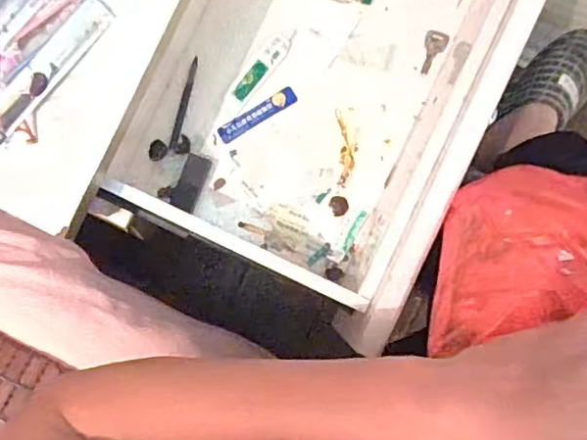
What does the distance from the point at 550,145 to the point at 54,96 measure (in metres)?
0.599

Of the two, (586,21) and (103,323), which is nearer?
(103,323)

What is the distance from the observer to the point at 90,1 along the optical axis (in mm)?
440

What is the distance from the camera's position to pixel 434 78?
2.116 ft

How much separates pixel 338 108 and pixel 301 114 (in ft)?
0.139

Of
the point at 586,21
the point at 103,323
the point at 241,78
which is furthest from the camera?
the point at 586,21

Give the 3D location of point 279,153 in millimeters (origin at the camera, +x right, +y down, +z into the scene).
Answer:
(-17, -77, 633)

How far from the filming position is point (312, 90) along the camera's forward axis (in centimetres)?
63.4

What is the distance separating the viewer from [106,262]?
25.43 inches

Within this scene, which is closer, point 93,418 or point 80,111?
point 93,418

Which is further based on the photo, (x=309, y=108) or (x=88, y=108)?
(x=309, y=108)

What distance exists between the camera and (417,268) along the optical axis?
1.583 feet

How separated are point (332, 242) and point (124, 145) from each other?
0.870 ft

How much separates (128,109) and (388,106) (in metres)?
0.313

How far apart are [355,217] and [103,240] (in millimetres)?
302

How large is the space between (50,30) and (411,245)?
358 millimetres

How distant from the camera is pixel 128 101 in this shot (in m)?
0.451

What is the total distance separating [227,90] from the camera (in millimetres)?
626

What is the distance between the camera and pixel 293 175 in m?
0.630

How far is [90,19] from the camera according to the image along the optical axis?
1.442ft

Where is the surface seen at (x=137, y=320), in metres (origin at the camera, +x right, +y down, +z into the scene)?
(-0.168, 0.109, 0.572)

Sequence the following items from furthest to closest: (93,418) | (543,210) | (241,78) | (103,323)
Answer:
(241,78)
(103,323)
(543,210)
(93,418)

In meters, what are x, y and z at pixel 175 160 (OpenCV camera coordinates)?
(-0.138, -0.070, 0.626)
